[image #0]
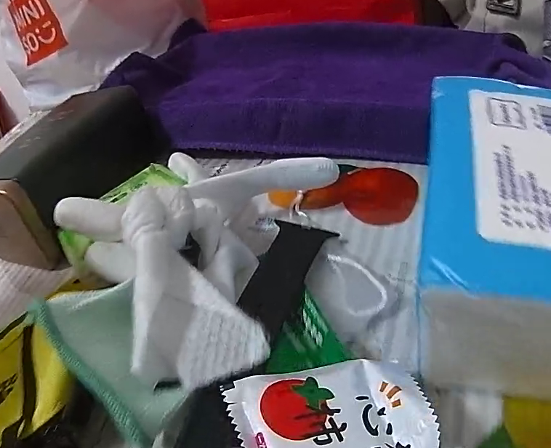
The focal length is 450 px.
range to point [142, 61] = 41 cm.
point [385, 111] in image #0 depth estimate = 25 cm.
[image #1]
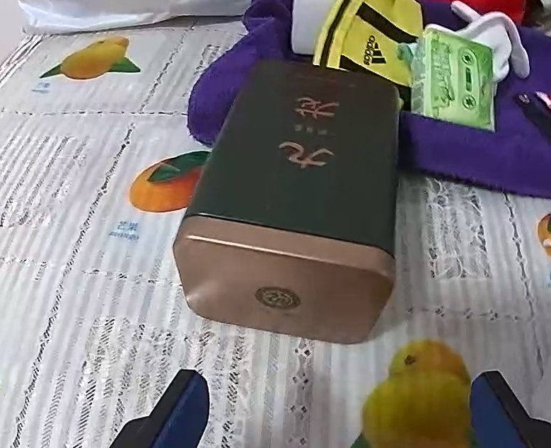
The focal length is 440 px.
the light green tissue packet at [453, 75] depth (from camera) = 25 cm.
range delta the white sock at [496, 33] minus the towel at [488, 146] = 5 cm.
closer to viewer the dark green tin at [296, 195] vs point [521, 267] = The dark green tin at [296, 195].
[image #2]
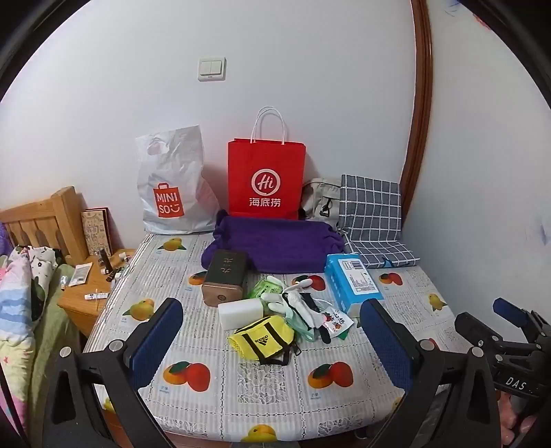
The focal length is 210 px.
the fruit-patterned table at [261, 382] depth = 29 cm.
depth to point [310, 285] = 50 cm.
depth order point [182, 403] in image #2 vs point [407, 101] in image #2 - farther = Point [407, 101] in image #2.
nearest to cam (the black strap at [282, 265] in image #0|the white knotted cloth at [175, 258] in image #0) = The white knotted cloth.
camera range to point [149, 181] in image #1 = 25 cm.
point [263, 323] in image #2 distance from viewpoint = 37 cm.
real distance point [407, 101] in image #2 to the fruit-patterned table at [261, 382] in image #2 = 103 cm.
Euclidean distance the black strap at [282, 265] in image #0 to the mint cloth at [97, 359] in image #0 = 9 cm.
